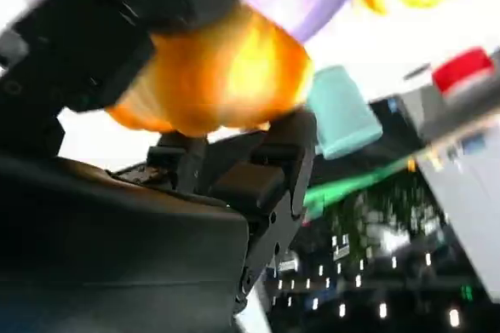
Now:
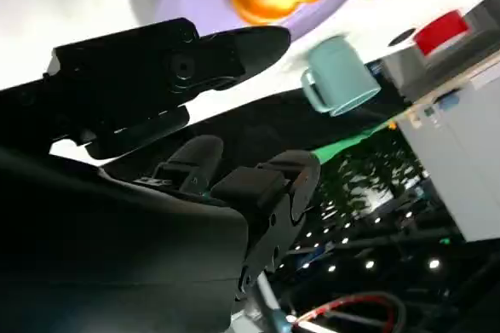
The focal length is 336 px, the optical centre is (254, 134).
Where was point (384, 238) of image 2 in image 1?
[400, 283]
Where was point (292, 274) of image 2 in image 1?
[300, 314]
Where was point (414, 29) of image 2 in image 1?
[430, 63]
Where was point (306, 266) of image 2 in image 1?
[315, 306]
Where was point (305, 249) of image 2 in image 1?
[315, 286]
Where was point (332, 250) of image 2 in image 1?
[344, 293]
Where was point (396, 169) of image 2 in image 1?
[415, 207]
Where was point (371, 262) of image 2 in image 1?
[385, 308]
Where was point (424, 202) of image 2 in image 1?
[445, 249]
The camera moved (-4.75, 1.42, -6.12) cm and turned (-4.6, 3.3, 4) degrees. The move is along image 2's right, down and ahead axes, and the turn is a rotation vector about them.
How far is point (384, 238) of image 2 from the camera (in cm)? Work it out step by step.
In image 1: (400, 283)
Lens distortion: small
With the camera's turn undone = (400, 283) rotated by (4.6, -3.3, -4) degrees = (382, 240)
Shift in x = 382 − 384 = -2 px, too small to triangulate
Depth by eye ≈ 461.5 cm
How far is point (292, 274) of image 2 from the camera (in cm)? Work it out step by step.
In image 1: (300, 314)
Lens distortion: small
With the camera's turn undone = (300, 314) rotated by (4.6, -3.3, -4) degrees = (290, 277)
Shift in y = 277 − 274 = 3 px, too small to triangulate
Depth by eye ≈ 483.9 cm
